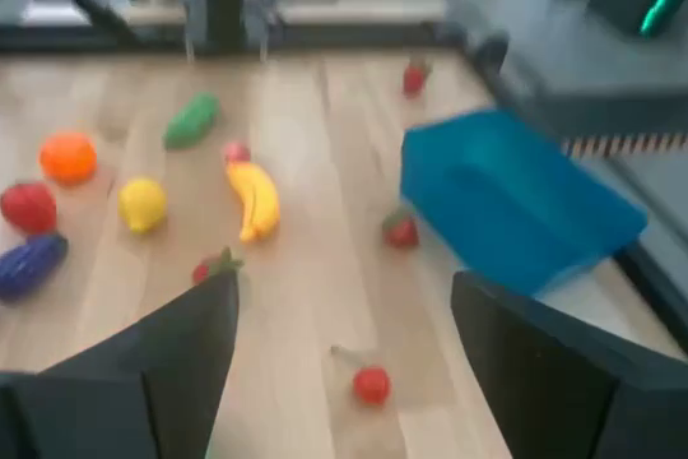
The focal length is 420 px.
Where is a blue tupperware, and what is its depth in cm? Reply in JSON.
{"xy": [525, 217], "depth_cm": 42.7}
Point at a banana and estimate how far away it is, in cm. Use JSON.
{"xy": [251, 182], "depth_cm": 40.2}
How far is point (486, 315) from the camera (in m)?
0.09
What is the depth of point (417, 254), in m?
0.39
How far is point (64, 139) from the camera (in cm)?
42.1
